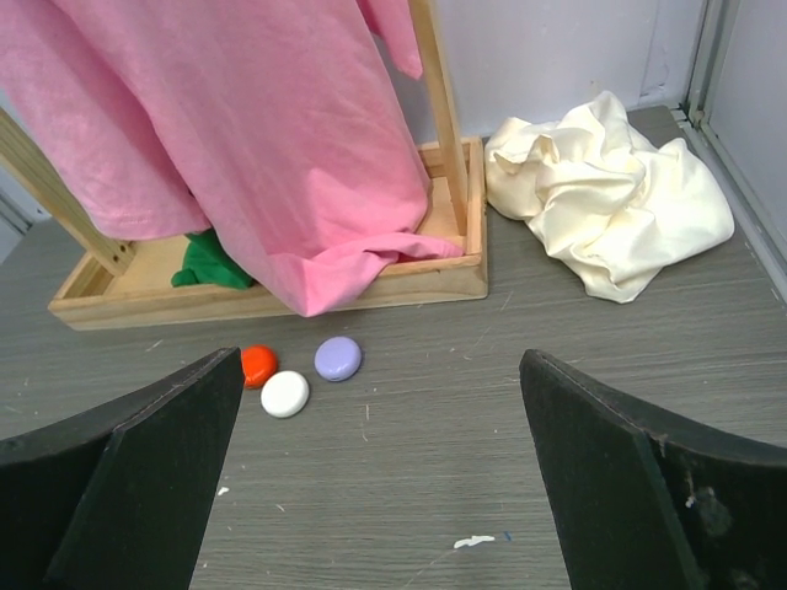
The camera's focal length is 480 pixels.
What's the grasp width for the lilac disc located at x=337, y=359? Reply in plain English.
1.9 in or so.
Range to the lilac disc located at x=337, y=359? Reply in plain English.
About 19.3 in from the camera.
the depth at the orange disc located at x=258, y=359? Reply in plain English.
It's about 20.3 in away.
